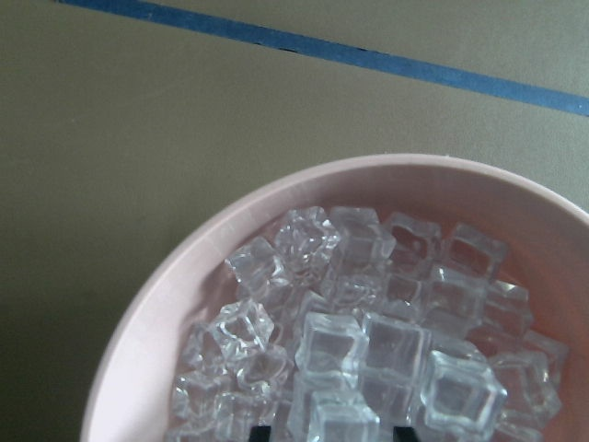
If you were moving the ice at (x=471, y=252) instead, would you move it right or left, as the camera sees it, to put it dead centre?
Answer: left
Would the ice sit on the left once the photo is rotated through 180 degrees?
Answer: yes
